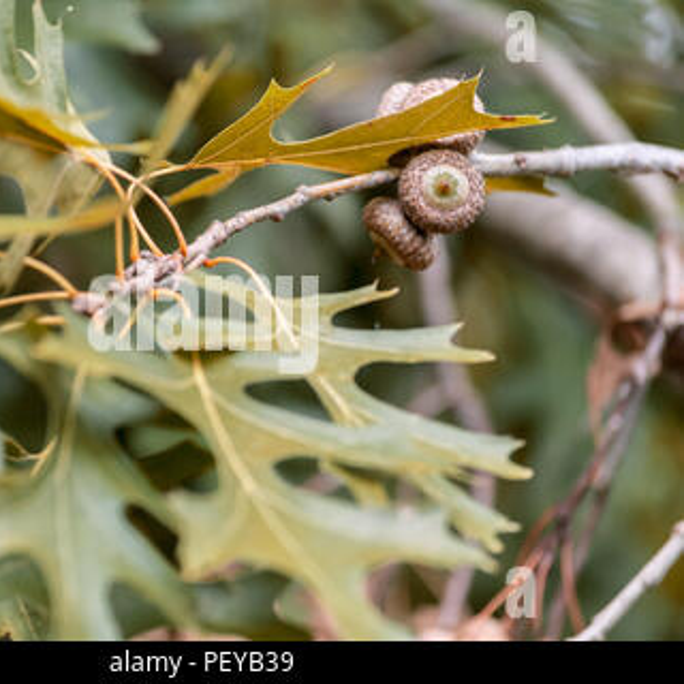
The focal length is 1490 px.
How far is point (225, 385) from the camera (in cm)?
22.0
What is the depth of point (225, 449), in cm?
21.4
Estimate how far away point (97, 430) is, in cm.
21.4
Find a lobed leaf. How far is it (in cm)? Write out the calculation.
Location: (343, 142)
Edges: (184, 167), (543, 120)
Size in the image = √((543 − 184)² + (167 − 120)²) = 362 px
Actual size ≈ 5.8 cm
Distance from the camera = focal length × actual size / size in the image = 1490 × 5.8 / 362 = 23.9 cm
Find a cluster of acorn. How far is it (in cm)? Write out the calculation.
Location: (426, 184)
Edges: (413, 268), (441, 80)
Size in the image = √((441 − 413)² + (268 − 80)²) = 190 px
Actual size ≈ 3.1 cm
Distance from the camera = focal length × actual size / size in the image = 1490 × 3.1 / 190 = 24.3 cm
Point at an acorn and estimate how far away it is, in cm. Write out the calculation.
Location: (441, 191)
Edges: (402, 172), (482, 210)
Size in the image = √((482 − 402)² + (210 − 172)²) = 89 px
Actual size ≈ 1.4 cm
Distance from the camera = focal length × actual size / size in the image = 1490 × 1.4 / 89 = 23.4 cm
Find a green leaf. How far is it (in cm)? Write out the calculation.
Location: (340, 441)
Edges: (71, 321), (494, 548)
Size in the image = √((494 − 71)² + (548 − 321)²) = 480 px
Actual size ≈ 6.8 cm
Distance from the camera = focal length × actual size / size in the image = 1490 × 6.8 / 480 = 21.1 cm
